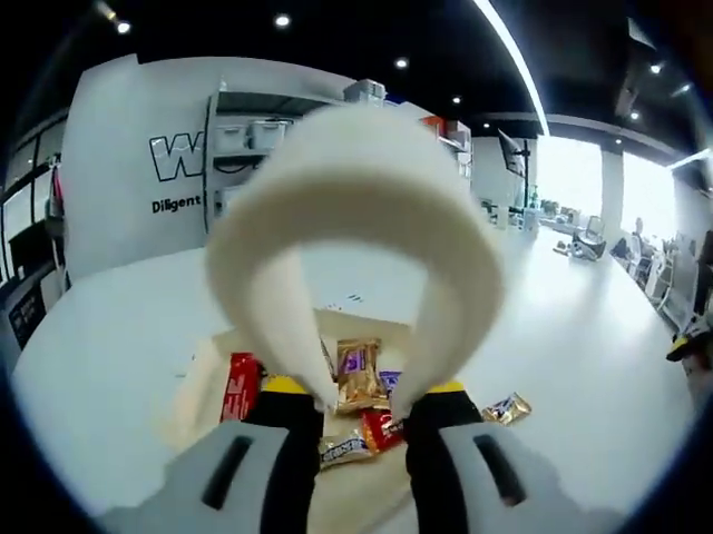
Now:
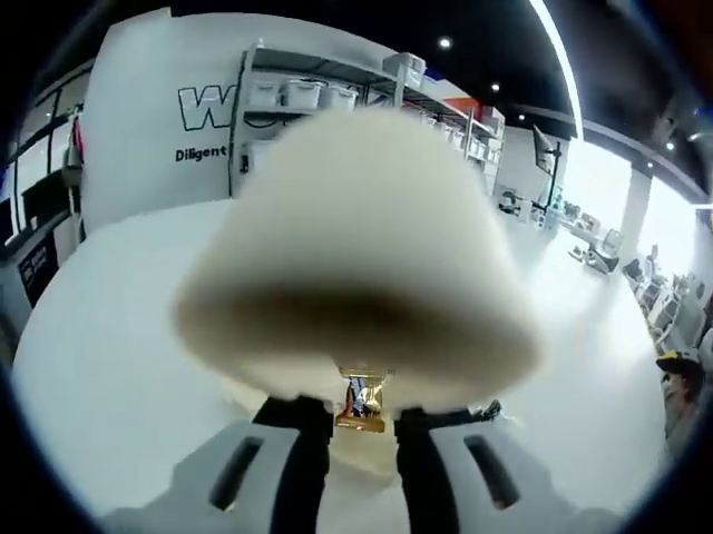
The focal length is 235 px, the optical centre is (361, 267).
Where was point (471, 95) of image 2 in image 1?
[434, 112]
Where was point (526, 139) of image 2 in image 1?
[493, 146]
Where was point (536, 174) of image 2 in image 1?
[508, 178]
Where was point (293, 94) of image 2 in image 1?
[259, 135]
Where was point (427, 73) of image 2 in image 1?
[388, 98]
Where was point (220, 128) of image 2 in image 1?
[192, 177]
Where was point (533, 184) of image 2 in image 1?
[506, 189]
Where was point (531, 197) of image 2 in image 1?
[507, 202]
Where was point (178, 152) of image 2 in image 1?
[155, 204]
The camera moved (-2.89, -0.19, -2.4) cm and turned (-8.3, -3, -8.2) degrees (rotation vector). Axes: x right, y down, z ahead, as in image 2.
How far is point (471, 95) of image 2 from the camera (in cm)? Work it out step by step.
Same point in image 1: (434, 112)
Lens distortion: too large to triangulate
Estimated depth ≈ 321.3 cm
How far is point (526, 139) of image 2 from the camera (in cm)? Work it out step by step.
Same point in image 1: (493, 146)
Lens distortion: too large to triangulate
Estimated depth ≈ 371.5 cm
